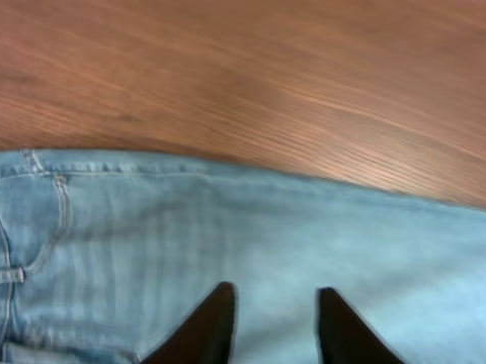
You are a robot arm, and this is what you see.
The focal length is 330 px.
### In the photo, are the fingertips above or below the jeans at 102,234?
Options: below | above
below

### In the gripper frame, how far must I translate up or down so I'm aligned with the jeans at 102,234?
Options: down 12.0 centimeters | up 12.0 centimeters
down 12.0 centimeters

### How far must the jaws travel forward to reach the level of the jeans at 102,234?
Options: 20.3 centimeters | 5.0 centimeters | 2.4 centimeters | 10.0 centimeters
20.3 centimeters

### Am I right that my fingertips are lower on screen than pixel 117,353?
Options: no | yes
no

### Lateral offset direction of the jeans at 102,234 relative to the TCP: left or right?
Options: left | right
left

